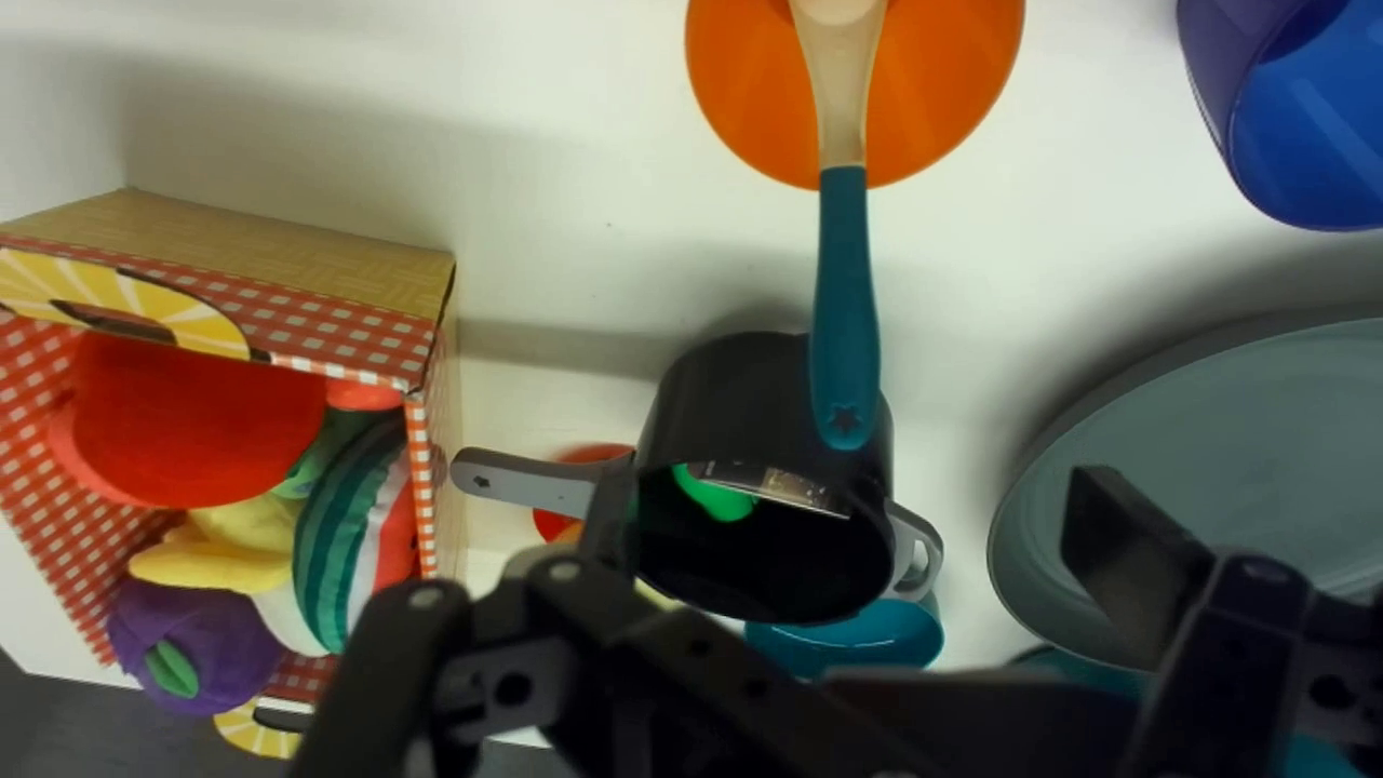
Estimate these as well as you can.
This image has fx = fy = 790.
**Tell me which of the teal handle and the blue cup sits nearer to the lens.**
The teal handle is nearer.

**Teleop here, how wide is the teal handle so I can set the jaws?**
I'd put it at 1.5 cm.

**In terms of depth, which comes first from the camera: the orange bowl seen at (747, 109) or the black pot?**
The nearer one is the orange bowl.

